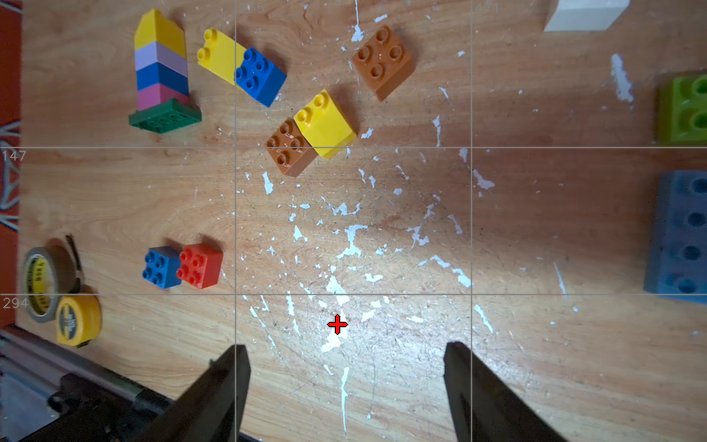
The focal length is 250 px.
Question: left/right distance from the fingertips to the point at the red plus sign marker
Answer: left 0.8 centimeters

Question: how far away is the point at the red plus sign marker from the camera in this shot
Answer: 20.9 centimeters

